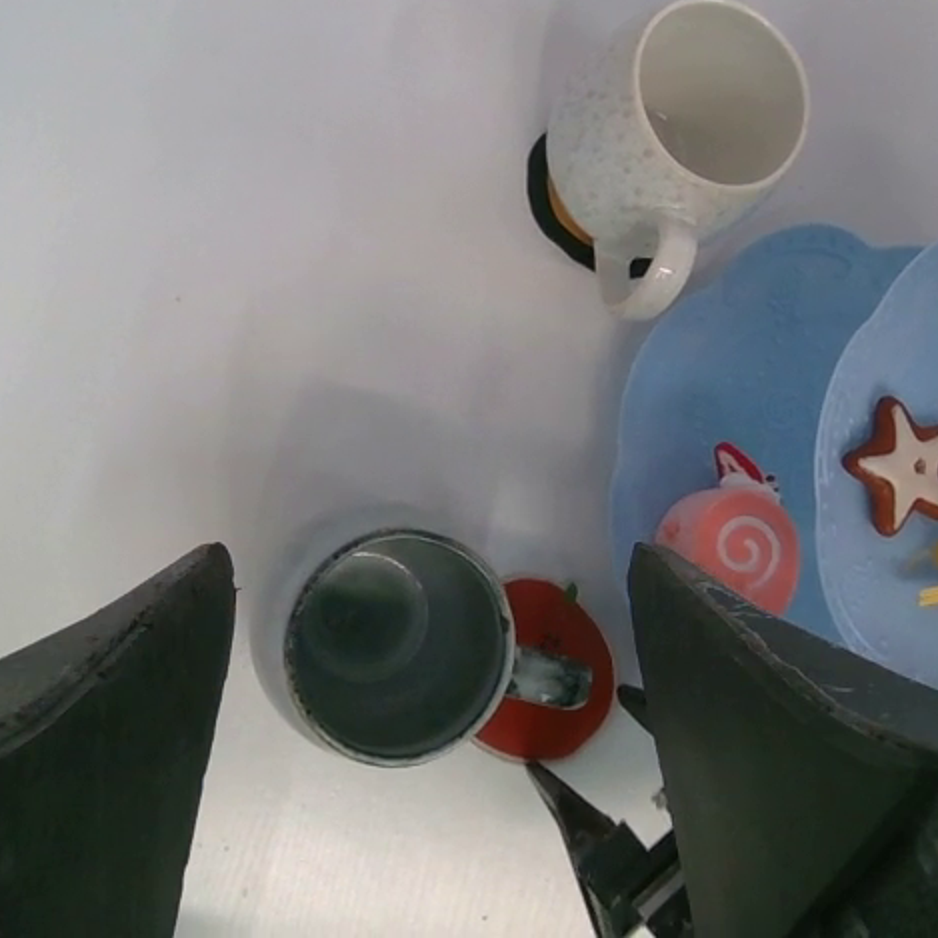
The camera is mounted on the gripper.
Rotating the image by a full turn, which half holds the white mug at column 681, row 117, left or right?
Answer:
right
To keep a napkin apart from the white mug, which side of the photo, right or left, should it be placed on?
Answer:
left
